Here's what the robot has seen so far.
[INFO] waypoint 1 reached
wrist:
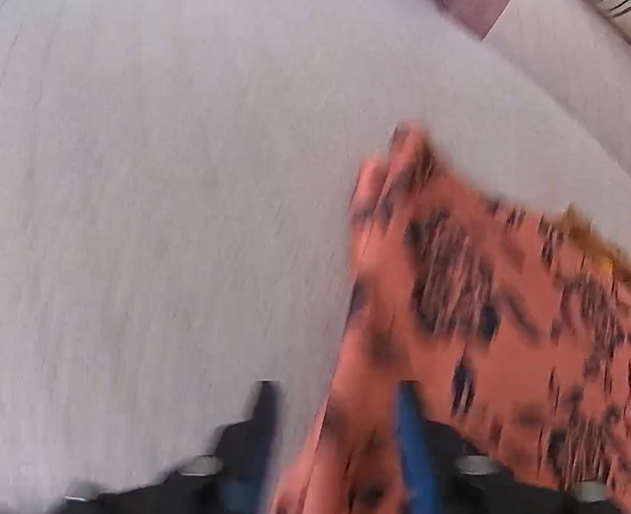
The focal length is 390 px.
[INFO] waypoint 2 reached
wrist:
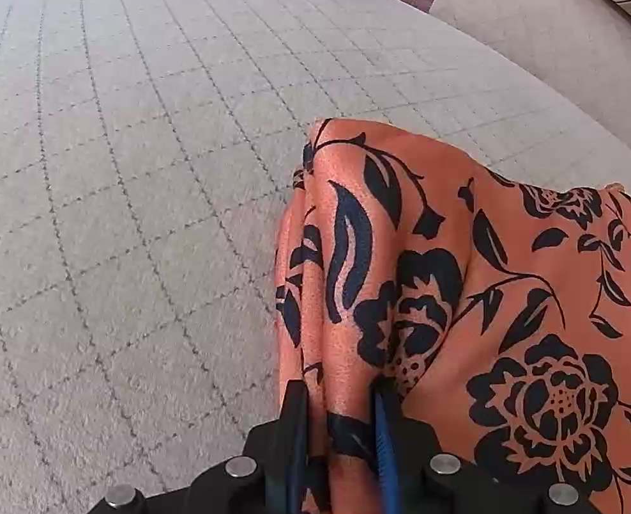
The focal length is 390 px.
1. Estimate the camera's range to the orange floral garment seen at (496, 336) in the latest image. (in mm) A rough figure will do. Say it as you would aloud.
one hundred forty-eight millimetres
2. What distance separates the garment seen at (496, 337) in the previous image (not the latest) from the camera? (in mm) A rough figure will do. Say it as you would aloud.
two hundred fifteen millimetres
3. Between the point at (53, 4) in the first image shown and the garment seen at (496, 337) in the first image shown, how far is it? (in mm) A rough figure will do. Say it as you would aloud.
four hundred sixty-four millimetres
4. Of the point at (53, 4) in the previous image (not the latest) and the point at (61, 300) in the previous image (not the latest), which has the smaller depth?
the point at (61, 300) in the previous image (not the latest)
